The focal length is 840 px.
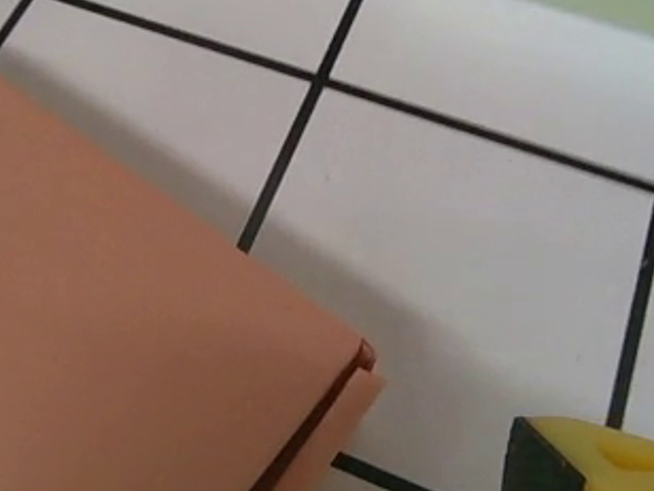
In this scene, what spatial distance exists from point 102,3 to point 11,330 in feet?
0.430

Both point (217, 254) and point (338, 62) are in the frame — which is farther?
point (338, 62)

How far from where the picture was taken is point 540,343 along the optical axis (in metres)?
0.221

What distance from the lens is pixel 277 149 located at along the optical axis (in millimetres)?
239

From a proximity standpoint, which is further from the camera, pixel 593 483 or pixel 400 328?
pixel 400 328

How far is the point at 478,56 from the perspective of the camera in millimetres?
255

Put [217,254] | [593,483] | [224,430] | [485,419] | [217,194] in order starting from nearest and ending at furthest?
[593,483]
[224,430]
[217,254]
[485,419]
[217,194]

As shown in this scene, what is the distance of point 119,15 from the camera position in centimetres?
25.6

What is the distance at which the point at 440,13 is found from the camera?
0.261m

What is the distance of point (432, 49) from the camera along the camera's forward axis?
0.255 meters

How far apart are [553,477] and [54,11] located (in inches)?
8.78

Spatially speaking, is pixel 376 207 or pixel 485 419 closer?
pixel 485 419

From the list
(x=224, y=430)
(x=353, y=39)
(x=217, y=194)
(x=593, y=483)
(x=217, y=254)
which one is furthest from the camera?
(x=353, y=39)

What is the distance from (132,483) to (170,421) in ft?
0.044

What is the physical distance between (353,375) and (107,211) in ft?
0.213

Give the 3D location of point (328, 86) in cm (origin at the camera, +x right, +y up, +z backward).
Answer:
(0.0, 4.7, -24.9)

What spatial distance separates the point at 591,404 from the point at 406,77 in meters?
0.103

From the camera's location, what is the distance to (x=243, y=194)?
233 millimetres

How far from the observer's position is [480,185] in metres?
0.238

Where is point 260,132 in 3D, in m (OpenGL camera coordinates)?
(-0.019, 0.033, -0.241)

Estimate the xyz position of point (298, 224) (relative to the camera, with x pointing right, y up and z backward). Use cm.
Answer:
(-0.8, 0.6, -23.0)

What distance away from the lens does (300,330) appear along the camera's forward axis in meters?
0.177

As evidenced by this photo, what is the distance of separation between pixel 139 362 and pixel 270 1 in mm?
138
